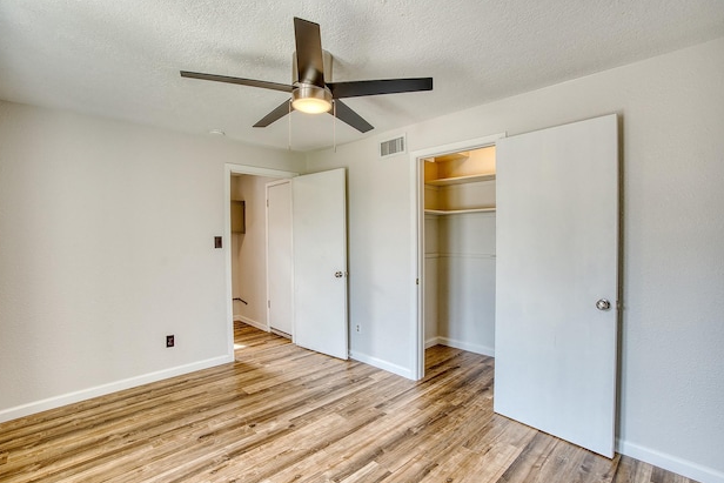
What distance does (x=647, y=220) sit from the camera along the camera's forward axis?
6.94 feet

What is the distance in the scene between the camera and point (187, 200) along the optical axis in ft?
11.3

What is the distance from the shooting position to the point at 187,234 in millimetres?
3460

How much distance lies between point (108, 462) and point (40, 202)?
200 centimetres

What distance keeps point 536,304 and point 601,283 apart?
0.42 m

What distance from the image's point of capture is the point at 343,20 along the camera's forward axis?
1699mm

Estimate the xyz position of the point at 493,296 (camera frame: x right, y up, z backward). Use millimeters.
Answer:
(1459, -617, -3959)

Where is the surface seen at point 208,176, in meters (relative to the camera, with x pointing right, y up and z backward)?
(-1.57, 0.66, -3.60)

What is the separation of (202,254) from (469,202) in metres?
2.98

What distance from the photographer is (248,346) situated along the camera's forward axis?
4340 millimetres

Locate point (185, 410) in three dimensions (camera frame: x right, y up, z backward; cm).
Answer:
(-138, -132, -273)

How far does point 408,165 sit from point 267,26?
6.00 feet

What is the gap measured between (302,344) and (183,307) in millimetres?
1451

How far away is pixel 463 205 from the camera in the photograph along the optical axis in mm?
4203

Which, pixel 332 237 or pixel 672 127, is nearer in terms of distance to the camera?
pixel 672 127

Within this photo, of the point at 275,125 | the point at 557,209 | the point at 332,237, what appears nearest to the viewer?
the point at 557,209

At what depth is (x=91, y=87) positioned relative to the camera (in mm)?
2393

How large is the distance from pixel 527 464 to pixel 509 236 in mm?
1444

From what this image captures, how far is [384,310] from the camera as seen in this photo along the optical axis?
11.7ft

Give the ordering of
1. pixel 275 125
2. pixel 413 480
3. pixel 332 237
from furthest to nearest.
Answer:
pixel 332 237 → pixel 275 125 → pixel 413 480

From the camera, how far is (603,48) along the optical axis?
1984 mm

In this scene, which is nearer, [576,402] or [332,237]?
[576,402]

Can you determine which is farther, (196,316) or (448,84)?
(196,316)
